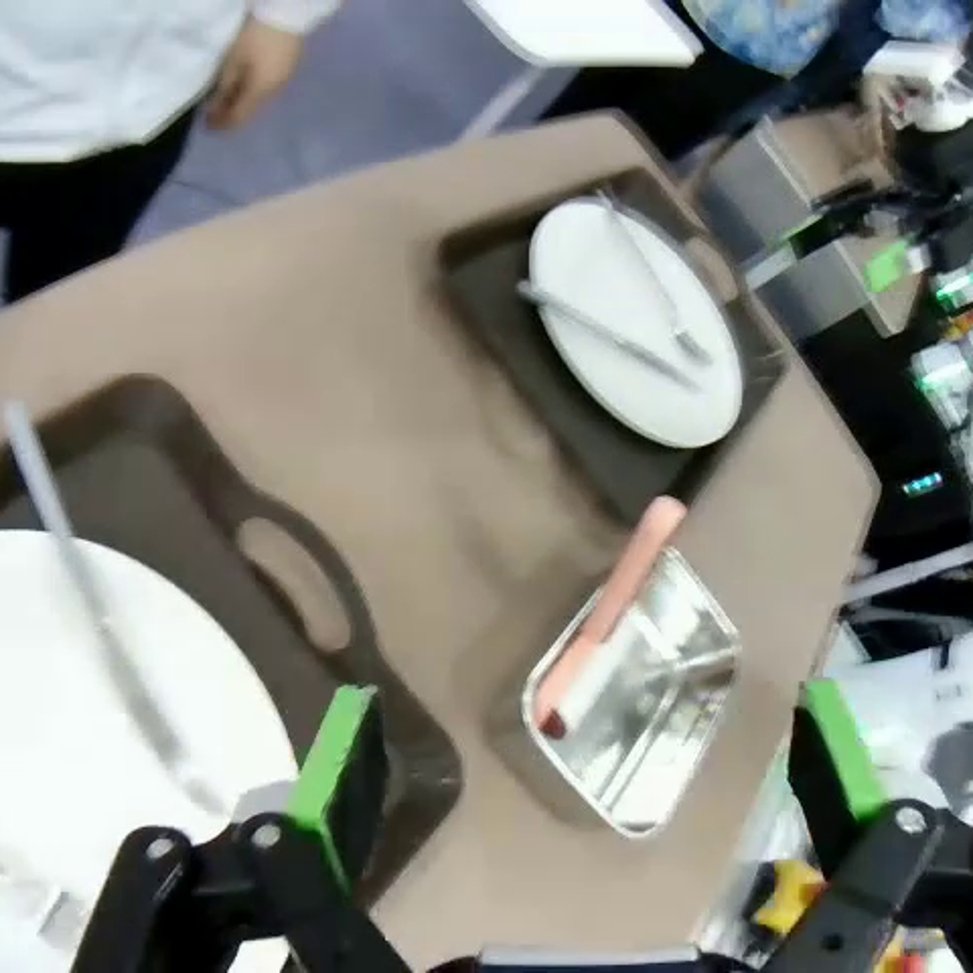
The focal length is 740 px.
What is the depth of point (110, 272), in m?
0.358
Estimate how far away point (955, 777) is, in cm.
108.5
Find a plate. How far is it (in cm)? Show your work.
Location: (586, 262)
Opposite edges: (553, 209), (716, 438)
Size in pixels = sqrt((716 - 553)^2 + (438 - 209)^2) = 281 px
Real size ≈ 25.2 cm
Distance from the camera = focal length * real size / size in pixels = 740 * 25.2 / 281 = 66.4 cm
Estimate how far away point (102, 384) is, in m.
0.337
